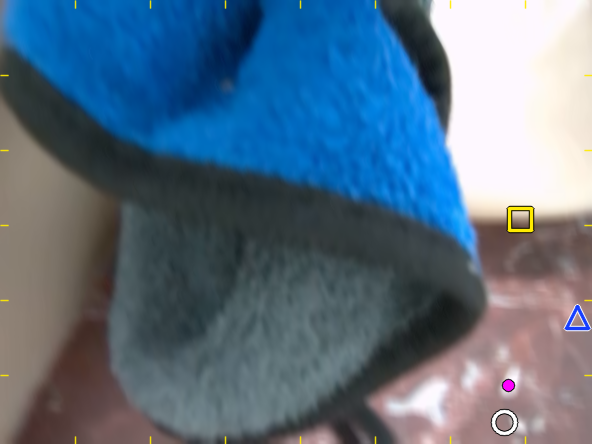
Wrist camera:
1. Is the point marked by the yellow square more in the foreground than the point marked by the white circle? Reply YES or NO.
NO.
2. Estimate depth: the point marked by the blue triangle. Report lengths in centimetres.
17.8 cm.
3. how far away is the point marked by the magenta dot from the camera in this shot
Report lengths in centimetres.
16.0 cm.
